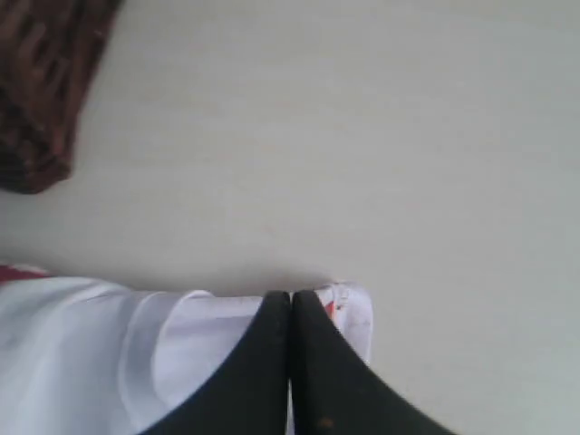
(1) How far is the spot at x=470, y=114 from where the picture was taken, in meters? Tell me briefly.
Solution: The camera is separated from the spot at x=470, y=114 by 0.315 m.
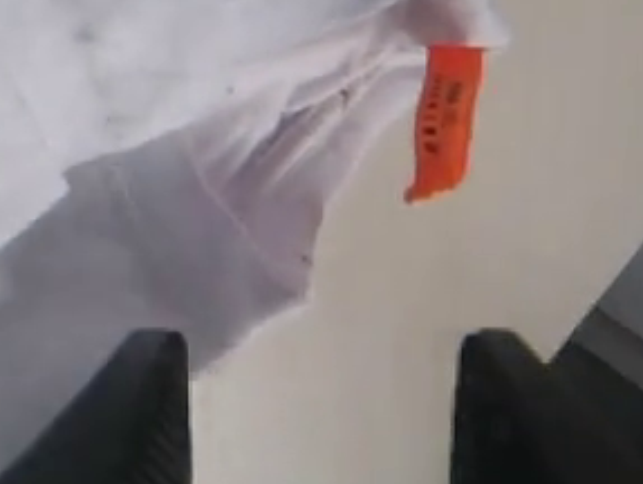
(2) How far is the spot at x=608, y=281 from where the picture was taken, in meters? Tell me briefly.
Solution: The camera is separated from the spot at x=608, y=281 by 0.669 m.
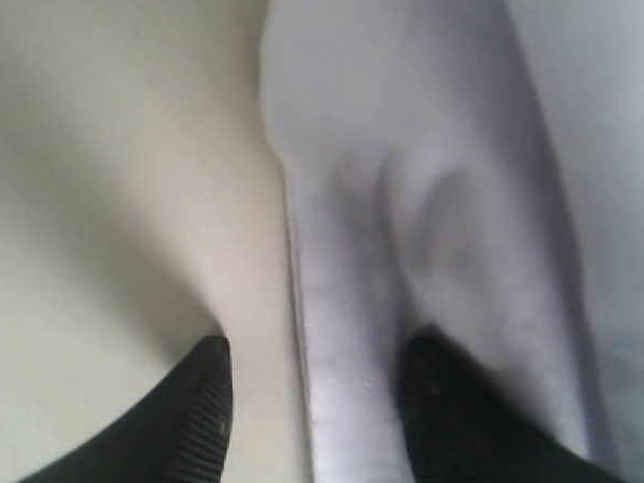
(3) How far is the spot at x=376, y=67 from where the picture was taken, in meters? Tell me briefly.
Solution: The camera is separated from the spot at x=376, y=67 by 0.091 m.
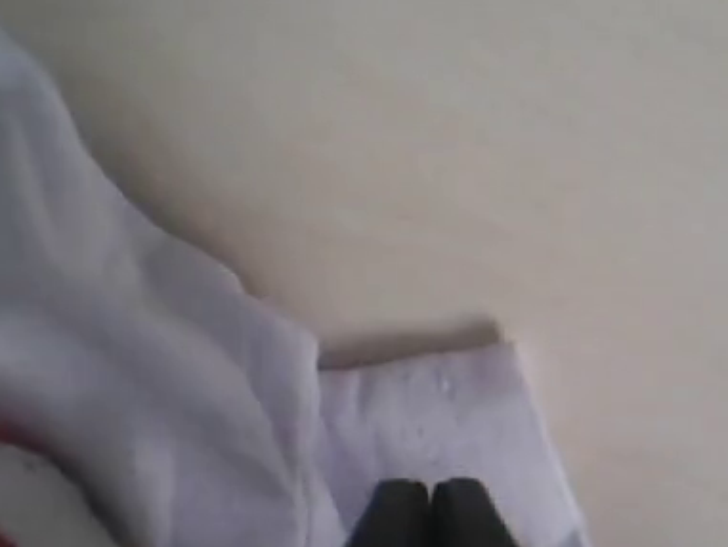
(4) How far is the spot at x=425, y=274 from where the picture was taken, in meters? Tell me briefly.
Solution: The camera is separated from the spot at x=425, y=274 by 0.149 m.
